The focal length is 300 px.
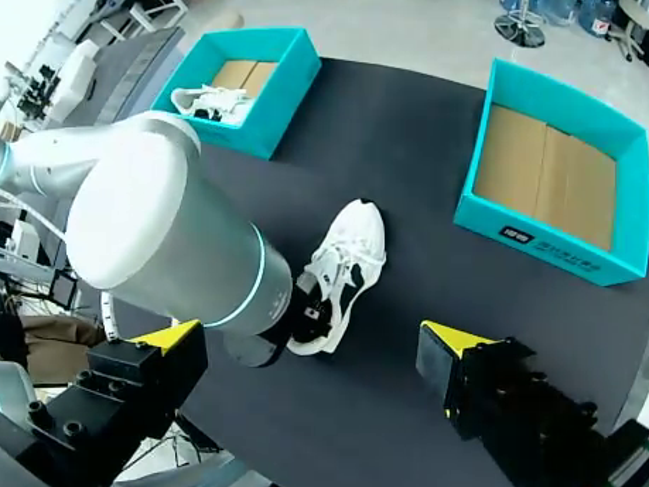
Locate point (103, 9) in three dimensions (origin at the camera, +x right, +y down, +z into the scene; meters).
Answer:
(-2.748, -2.842, 2.015)

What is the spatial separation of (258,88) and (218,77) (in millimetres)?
187

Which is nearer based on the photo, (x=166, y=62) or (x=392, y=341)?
(x=392, y=341)

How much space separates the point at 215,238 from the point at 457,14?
2.273 m

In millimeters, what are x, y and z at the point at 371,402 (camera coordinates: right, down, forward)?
(87, 295, 490)

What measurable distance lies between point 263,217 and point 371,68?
0.445 meters

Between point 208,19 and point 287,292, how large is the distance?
10.755 feet

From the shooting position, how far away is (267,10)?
6.532 feet

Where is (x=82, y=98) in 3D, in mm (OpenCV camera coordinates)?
(-1473, -846, 1194)

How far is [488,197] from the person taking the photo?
19.66 inches

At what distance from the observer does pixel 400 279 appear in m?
0.523

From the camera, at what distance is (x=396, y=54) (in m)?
1.530

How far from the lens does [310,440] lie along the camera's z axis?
502mm

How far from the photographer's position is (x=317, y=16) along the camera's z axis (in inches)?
70.70

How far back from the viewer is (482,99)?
53.4cm

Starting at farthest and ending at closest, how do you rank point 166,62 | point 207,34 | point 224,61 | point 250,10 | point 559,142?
point 250,10
point 166,62
point 224,61
point 207,34
point 559,142

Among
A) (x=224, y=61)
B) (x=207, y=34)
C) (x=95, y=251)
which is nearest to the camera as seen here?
(x=95, y=251)

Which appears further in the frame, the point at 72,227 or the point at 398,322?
the point at 398,322

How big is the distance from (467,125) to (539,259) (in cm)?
30.9

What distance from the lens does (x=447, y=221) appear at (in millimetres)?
517

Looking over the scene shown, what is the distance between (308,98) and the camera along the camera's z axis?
0.662 m

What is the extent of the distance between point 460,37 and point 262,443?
220.7cm

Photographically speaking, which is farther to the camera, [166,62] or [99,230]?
[166,62]
